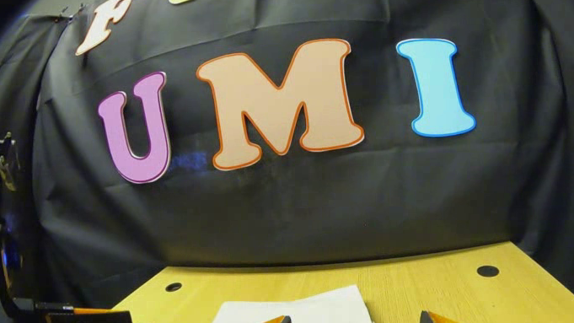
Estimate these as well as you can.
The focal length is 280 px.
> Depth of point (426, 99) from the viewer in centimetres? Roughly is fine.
57
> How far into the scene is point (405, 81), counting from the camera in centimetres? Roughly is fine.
58
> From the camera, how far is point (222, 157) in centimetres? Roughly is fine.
64
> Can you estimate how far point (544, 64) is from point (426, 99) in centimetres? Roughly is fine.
46
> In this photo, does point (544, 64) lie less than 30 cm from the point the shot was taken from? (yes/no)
No
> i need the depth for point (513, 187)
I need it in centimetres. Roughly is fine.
52
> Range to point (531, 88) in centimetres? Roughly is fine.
50
